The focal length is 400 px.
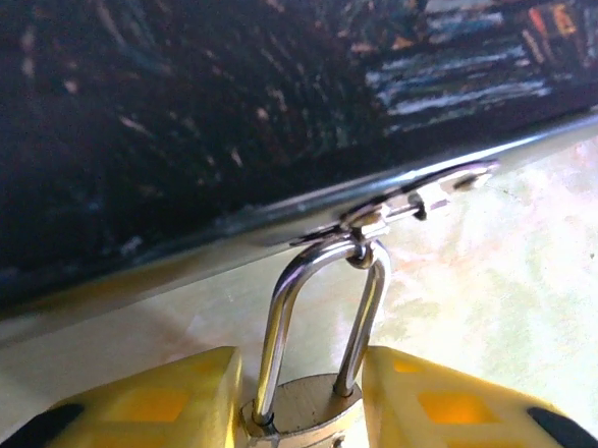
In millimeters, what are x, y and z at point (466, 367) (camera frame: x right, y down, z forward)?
(57, 49, 138)

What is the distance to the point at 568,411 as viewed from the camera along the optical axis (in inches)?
5.77

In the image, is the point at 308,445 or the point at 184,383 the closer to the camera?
the point at 184,383

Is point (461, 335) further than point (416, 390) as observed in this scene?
Yes

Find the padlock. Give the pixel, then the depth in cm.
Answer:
(302, 415), 10.1 cm

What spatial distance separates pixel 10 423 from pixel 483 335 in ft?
0.472

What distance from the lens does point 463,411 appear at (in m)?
0.072

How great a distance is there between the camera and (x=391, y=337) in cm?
13.2

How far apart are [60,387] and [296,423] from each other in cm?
6.1

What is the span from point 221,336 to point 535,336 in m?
0.116

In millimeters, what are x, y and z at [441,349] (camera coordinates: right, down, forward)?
(49, 43, 137)

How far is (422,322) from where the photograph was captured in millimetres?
137

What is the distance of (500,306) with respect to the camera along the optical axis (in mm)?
148

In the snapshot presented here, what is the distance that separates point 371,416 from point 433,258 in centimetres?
7.3

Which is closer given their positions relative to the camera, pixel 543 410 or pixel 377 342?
pixel 543 410

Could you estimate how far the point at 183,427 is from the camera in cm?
6.0

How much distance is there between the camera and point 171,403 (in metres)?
0.072

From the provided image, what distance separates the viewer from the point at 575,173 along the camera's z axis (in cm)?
17.5
